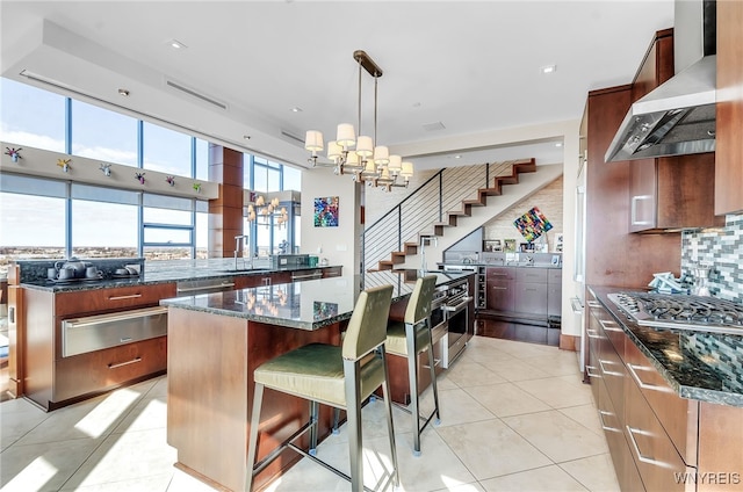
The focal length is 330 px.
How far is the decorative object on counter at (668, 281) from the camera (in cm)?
233.6
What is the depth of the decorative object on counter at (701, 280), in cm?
209.8
